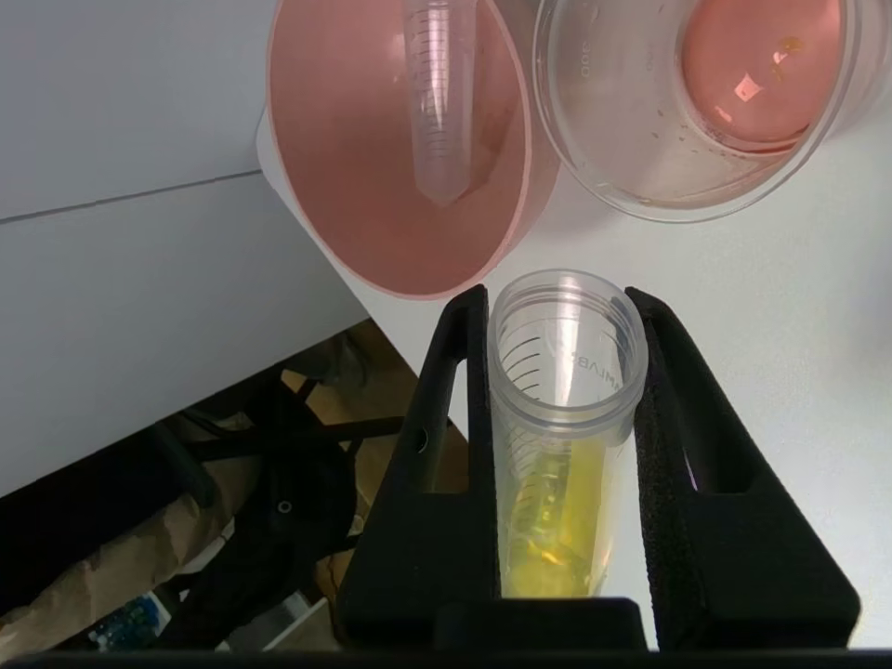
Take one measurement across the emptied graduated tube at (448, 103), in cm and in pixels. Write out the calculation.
Physical size ≈ 2.8 cm
Opposite edges: (412, 103), (472, 103)
Size in pixels = 472 - 412 = 60 px
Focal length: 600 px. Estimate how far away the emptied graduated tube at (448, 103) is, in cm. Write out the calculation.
Distance = focal length × physical size / size in pixels = 600 × 2.8 / 60 = 28.0 cm
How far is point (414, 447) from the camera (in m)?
0.089
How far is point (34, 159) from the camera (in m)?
0.308
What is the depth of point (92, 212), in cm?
36.2
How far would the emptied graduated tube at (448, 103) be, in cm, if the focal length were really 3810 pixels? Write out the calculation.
Distance = focal length × physical size / size in pixels = 3810 × 2.8 / 60 = 177.8 cm
